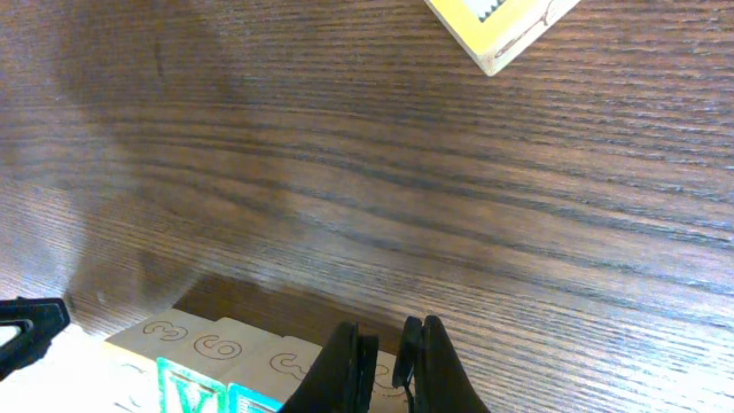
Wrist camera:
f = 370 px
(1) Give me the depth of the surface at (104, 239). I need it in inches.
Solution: roughly 6.9 in
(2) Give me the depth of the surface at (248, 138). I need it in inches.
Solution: roughly 5.2 in
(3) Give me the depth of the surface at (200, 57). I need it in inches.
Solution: roughly 5.4 in
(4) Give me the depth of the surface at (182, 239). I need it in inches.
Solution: roughly 6.1 in
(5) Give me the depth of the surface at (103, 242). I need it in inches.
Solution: roughly 7.0 in
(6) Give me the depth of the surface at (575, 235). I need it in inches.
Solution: roughly 3.8 in
